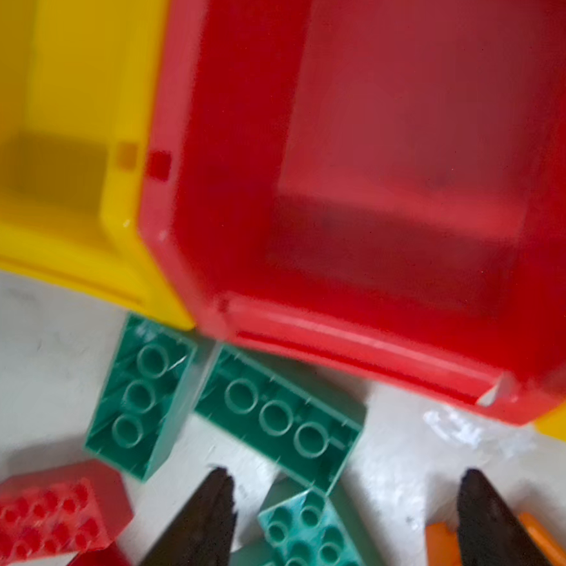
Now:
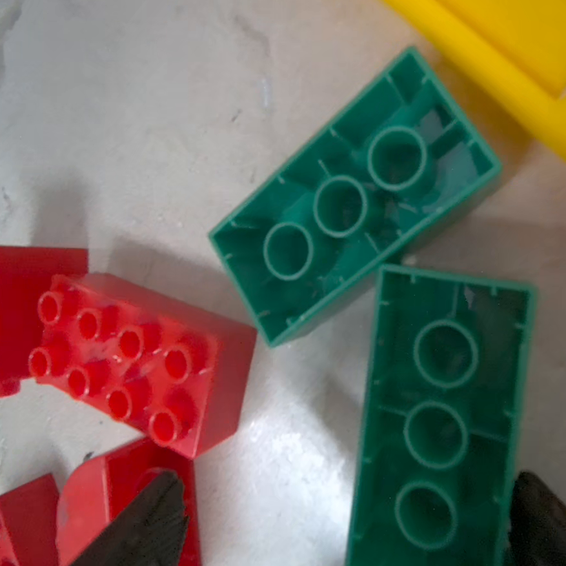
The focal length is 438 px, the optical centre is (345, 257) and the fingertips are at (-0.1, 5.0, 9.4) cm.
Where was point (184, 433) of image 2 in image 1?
[95, 536]
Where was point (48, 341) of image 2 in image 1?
out of view
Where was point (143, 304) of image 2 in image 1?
[38, 483]
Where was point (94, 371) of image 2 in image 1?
[29, 538]
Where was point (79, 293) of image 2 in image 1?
out of view
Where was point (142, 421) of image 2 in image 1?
[69, 546]
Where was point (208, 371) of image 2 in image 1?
[91, 497]
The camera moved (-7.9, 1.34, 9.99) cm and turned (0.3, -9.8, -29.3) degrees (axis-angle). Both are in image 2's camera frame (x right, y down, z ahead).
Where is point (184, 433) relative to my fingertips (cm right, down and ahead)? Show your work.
Match in image 1: (95, 536)
Lens distortion: small, but non-square pixels can throw off triangulation
Estimated depth ≈ 11.5 cm
Right of the camera ≈ -4.2 cm
Down from the camera ≈ 4.3 cm
Offset = (right, down, depth) - fingertips = (-4.2, 4.3, 11.5) - (-0.1, 5.0, 9.4) = (-4.1, -0.7, 2.1) cm
Between the fingers? no
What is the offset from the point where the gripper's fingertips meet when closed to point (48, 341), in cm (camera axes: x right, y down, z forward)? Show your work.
Match in image 1: out of view, so can't triangulate
Estimated depth ≈ 13.3 cm
Right of the camera ≈ -9.1 cm
Down from the camera ≈ 2.4 cm
Offset = (right, down, depth) - fingertips = (-9.1, 2.4, 13.3) - (-0.1, 5.0, 9.4) = (-9.0, -2.6, 3.9) cm
Between the fingers? no
